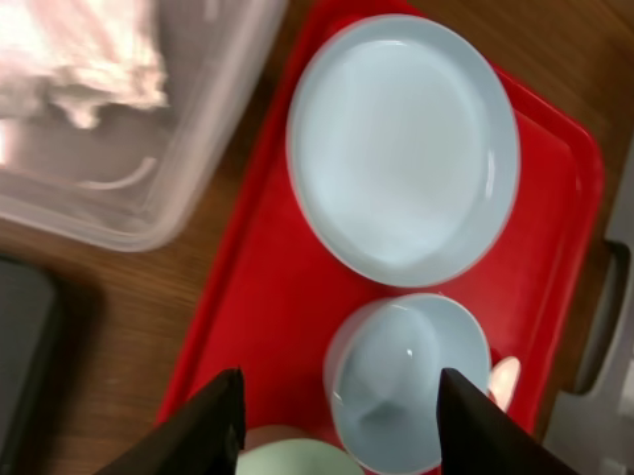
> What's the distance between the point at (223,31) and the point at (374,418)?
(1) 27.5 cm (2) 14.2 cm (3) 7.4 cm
1
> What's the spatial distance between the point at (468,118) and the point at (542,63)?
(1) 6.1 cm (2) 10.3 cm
2
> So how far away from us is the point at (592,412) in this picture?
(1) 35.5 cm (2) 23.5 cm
1
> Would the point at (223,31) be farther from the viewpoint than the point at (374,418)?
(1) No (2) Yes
1
